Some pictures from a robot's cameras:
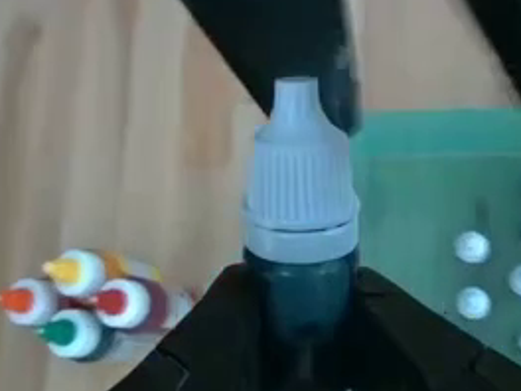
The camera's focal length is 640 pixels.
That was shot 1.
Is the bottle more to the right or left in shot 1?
left
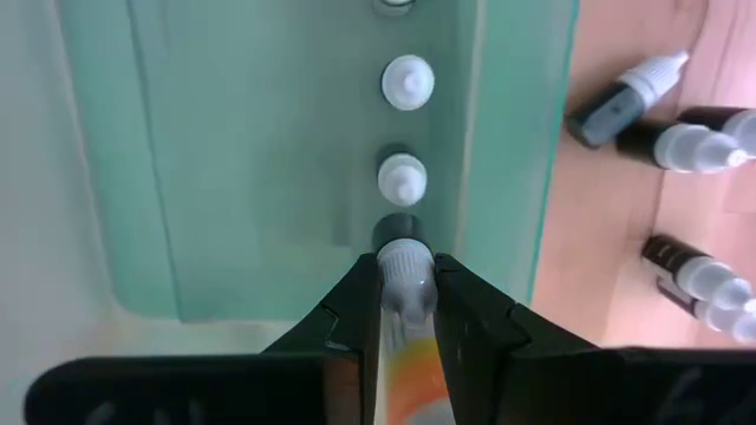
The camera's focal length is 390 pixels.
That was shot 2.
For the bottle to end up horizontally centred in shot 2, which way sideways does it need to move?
left
